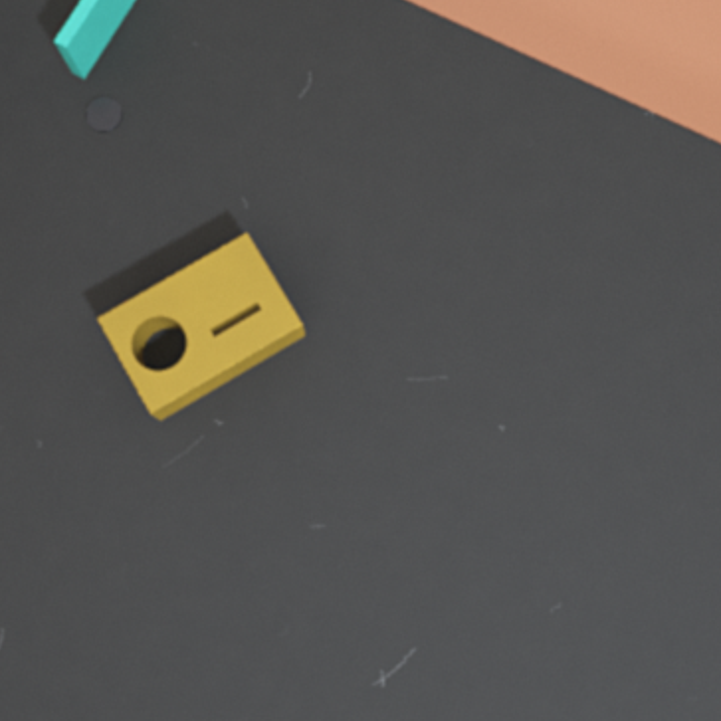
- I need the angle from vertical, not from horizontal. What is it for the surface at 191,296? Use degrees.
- 90°
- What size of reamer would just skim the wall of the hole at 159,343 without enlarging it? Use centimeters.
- 2.7 cm
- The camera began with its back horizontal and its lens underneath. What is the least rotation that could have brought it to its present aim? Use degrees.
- 10°
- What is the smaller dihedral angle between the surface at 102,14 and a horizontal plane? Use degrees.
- 90°
